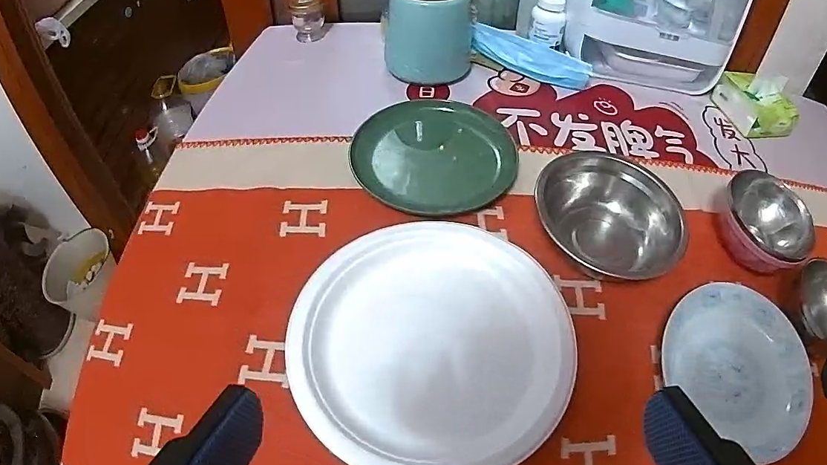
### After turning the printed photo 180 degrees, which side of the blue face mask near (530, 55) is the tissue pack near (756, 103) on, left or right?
left

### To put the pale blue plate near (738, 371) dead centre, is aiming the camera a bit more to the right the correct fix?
yes

